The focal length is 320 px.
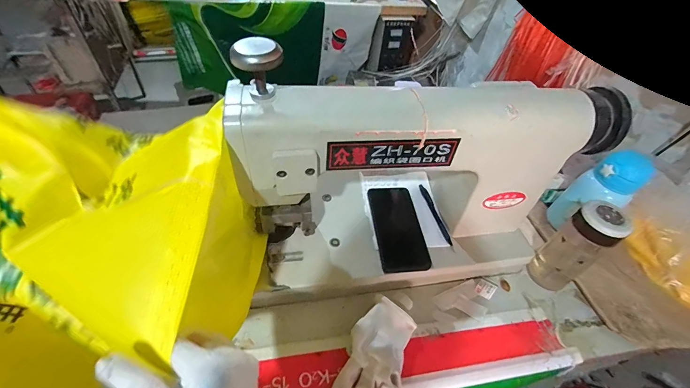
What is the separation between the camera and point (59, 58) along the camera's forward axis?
1569 millimetres

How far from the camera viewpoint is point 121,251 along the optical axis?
0.886 feet

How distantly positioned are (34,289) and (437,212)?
0.55 meters

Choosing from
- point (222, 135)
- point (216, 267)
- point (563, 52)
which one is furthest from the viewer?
point (563, 52)

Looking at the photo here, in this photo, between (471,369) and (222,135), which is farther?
(471,369)

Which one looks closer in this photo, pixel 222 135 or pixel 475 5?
pixel 222 135

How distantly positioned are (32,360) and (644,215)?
0.94 meters

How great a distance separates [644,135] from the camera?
78.9 cm

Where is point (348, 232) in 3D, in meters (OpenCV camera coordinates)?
(0.006, 0.065, 0.542)

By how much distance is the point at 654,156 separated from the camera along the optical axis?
759 mm

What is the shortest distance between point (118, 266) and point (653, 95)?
110.0 cm

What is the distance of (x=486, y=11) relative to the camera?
1.31 m

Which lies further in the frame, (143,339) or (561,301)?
(561,301)

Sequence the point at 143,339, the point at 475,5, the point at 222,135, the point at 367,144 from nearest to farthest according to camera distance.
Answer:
the point at 143,339 → the point at 222,135 → the point at 367,144 → the point at 475,5

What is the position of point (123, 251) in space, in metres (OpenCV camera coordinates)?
(-0.186, 0.048, 0.270)

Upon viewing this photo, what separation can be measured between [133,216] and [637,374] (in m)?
1.19

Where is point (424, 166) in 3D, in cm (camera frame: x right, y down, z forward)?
(10.3, -3.6, 41.7)

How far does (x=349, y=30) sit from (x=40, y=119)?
1.53 metres

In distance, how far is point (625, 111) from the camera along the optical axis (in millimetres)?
432

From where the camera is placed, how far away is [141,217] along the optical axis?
0.28m

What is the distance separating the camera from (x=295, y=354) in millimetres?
455

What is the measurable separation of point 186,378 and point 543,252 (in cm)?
54.8

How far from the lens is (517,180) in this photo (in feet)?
1.56
